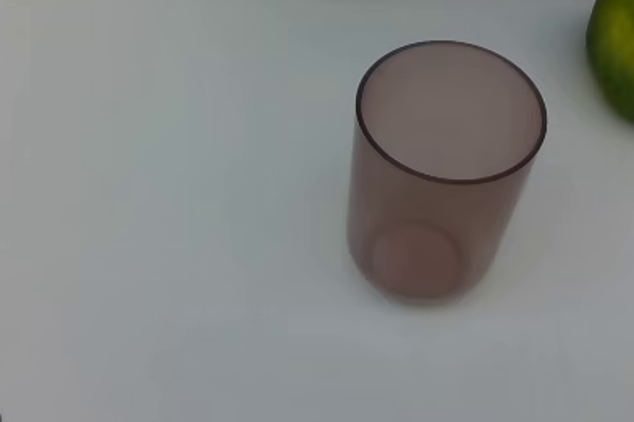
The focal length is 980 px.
Input: Looking at this photo directly, which side of the picture is the mauve cup @ (452, 118) on, left or right?
Output: Right.
Input: With the camera held level facing north, which way from centre lies the mauve cup @ (452, 118), west or east?
Output: East.
